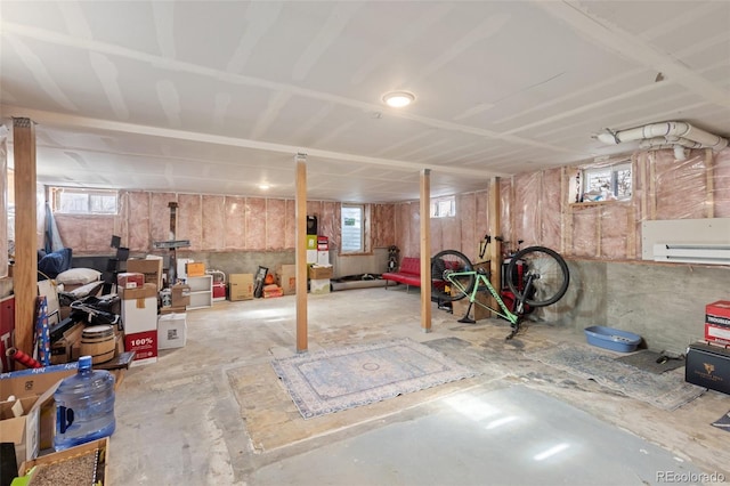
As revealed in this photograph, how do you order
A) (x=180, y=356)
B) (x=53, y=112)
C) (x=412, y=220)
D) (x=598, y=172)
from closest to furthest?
(x=53, y=112) < (x=180, y=356) < (x=598, y=172) < (x=412, y=220)

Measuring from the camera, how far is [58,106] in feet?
8.33

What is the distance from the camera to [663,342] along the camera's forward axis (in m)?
3.78

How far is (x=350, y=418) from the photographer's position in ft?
8.09

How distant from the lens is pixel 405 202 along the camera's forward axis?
9172 millimetres

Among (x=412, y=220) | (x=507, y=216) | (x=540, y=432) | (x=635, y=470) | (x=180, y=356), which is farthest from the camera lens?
(x=412, y=220)

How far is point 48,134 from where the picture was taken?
3.09m

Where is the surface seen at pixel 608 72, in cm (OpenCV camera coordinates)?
(147, -103, 200)

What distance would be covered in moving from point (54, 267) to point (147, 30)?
5.18m

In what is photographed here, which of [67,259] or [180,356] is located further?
[67,259]

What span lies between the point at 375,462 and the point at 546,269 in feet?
13.6

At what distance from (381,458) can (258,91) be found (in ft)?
8.19

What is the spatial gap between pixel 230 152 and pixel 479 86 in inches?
108

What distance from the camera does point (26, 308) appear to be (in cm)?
267

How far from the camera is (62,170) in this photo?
15.6 ft

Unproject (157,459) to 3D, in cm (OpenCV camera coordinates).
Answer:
(-126, 131, 202)

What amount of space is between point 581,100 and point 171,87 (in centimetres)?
288

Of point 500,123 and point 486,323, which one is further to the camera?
point 486,323

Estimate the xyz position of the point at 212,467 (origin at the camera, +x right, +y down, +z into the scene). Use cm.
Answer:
(-89, 132, 195)

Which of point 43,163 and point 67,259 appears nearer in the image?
point 43,163

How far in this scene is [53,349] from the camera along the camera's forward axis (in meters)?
2.98

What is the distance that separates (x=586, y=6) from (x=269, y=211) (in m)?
7.22

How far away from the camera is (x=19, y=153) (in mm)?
2615
